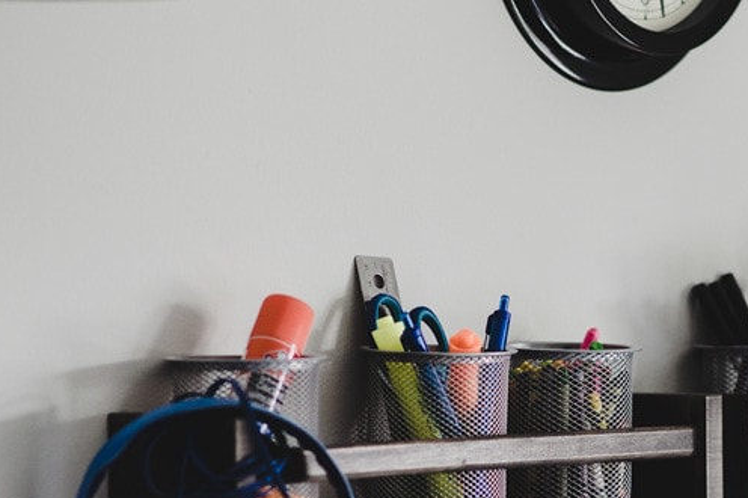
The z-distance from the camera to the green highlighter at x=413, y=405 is 1317 millimeters.
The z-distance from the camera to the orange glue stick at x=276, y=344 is 1272 millimeters.
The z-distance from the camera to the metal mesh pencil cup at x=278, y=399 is 1253 millimeters.
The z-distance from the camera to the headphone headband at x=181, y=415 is 1205 millimeters.
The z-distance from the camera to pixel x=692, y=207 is 1539 millimeters.
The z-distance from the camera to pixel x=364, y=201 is 1368 millimeters.
